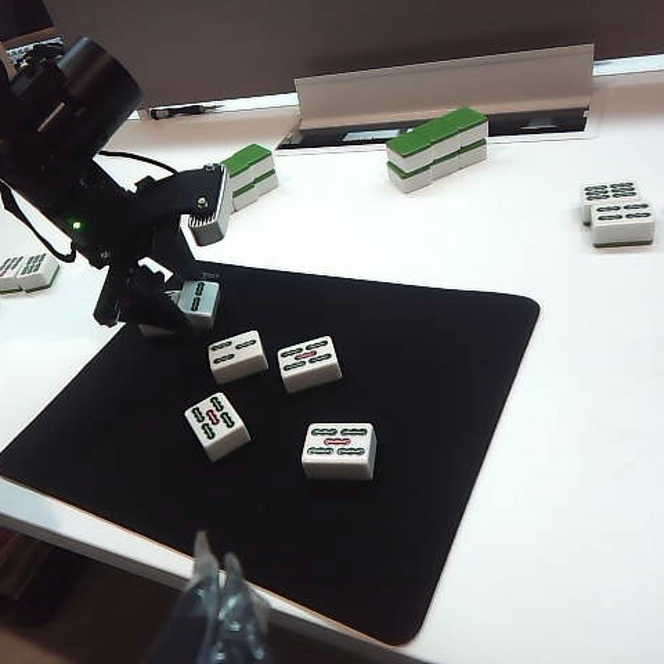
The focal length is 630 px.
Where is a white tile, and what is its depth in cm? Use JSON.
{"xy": [216, 422], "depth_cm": 44.8}
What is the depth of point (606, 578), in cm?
32.1
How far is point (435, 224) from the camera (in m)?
0.601
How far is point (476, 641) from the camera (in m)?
0.317
